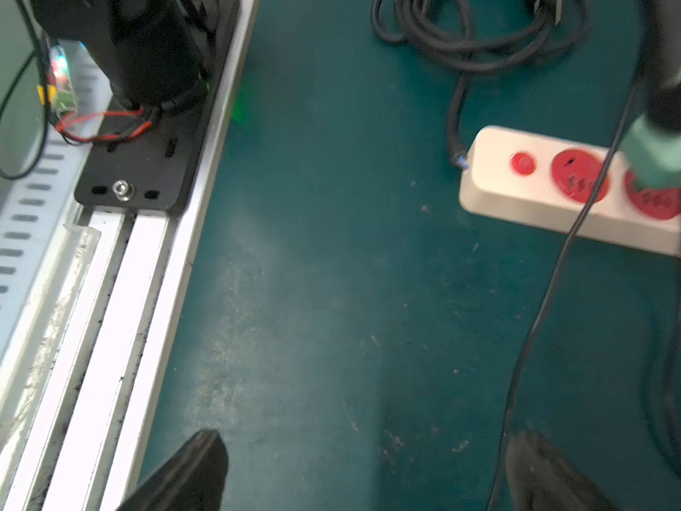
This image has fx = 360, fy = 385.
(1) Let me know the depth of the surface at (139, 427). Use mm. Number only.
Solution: 201
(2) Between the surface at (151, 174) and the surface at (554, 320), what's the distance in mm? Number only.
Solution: 275
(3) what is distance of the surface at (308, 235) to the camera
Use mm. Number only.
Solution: 240
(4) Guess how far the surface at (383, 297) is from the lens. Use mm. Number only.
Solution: 225
